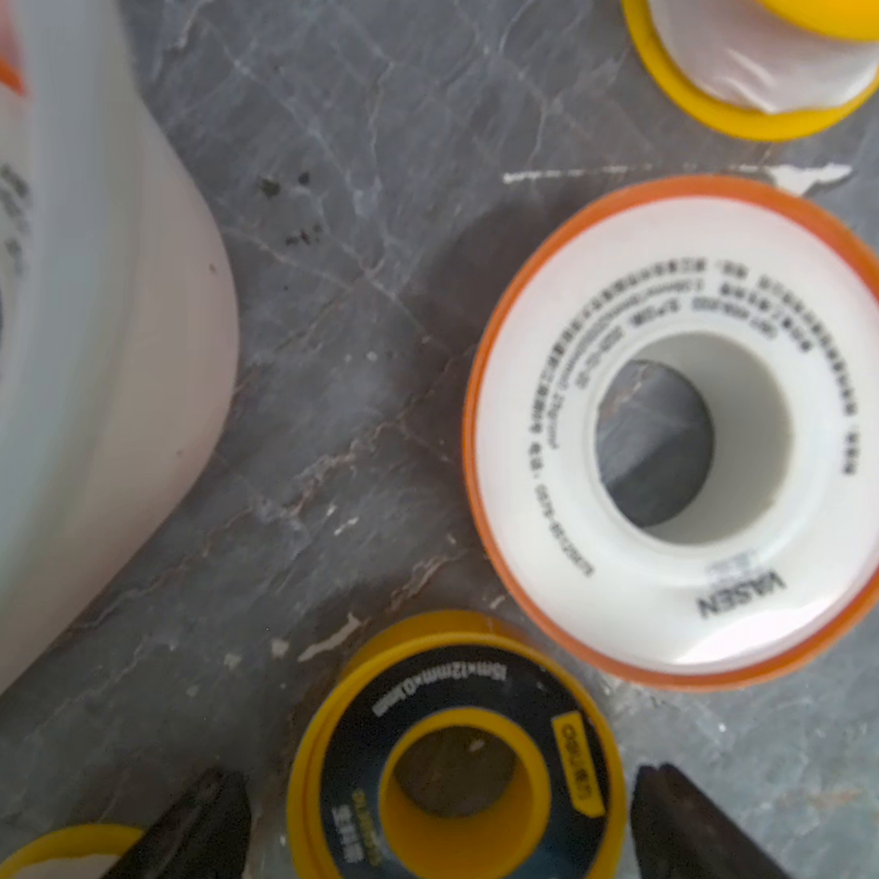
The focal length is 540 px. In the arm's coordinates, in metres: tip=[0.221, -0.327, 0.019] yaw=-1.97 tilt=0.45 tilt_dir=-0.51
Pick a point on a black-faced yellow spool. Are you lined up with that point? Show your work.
Black-faced yellow spool: at (455, 797)
Where the gripper would land: (435, 754)
Offset right in the picture: about 0.004 m
Offset up in the picture: about -0.008 m
Picture right, in the arm's axes = (cos(yaw), sin(yaw)) = (cos(-1.97), sin(-1.97)) = (-0.389, -0.921)
Picture up, in the arm's axes = (-sin(yaw), cos(yaw)) = (0.921, -0.389)
Move = offset right * picture right + offset up * picture up = 0.004 * (-0.389, -0.921) + (-0.008) * (0.921, -0.389) = (-0.009, -0.001) m
New position = tip + move = (0.221, -0.327) + (-0.009, -0.001) = (0.212, -0.328) m
Length of the move = sqrt((-0.009)^2 + (-0.001)^2) = 0.009 m
Lined up (within 0.02 m)? 0.009 < 0.02, so yes
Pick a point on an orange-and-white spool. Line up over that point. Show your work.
Orange-and-white spool: at (697, 433)
Where the gripper would land: (435, 754)
Offset right in the picture: about 0.052 m
Offset up in the picture: about 0.060 m
Picture right, in the arm's axes = (cos(yaw), sin(yaw)) = (cos(-1.97), sin(-1.97)) = (-0.389, -0.921)
Picture up, in the arm's axes = (-sin(yaw), cos(yaw)) = (0.921, -0.389)
Move = offset right * picture right + offset up * picture up = 0.052 * (-0.389, -0.921) + 0.060 * (0.921, -0.389) = (0.035, -0.071) m
New position = tip + move = (0.221, -0.327) + (0.035, -0.071) = (0.256, -0.398) m
Length of the move = sqrt(0.035^2 + (-0.071)^2) = 0.079 m
Lined up before moving (within 0.02 m)? 0.079 >= 0.02, so no
